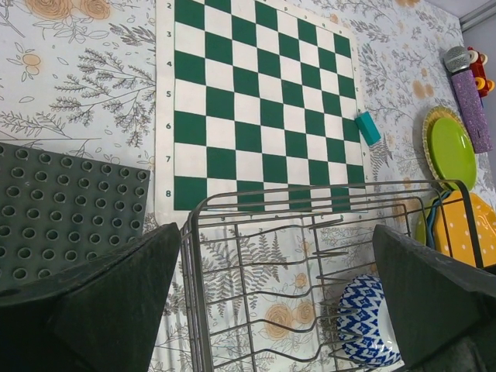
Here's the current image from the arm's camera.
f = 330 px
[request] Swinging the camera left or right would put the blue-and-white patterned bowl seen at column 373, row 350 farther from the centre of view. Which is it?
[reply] Left.
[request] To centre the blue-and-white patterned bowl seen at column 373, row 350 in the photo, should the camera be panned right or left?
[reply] Right.
